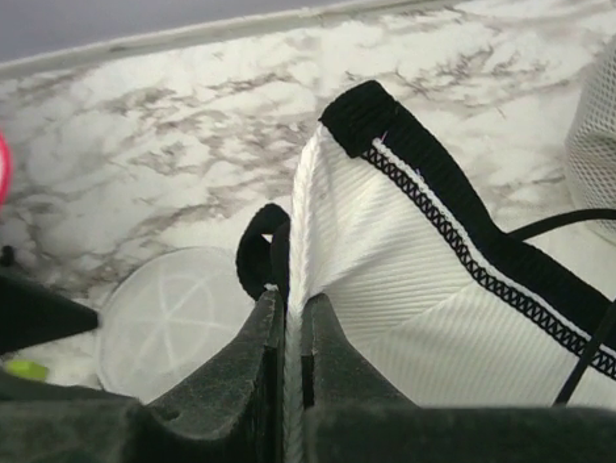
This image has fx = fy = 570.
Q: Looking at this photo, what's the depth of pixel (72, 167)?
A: ~65.2 centimeters
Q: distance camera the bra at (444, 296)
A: ~15.3 centimeters
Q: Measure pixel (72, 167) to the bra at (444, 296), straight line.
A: ~59.1 centimeters
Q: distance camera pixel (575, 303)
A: ~15.6 centimeters
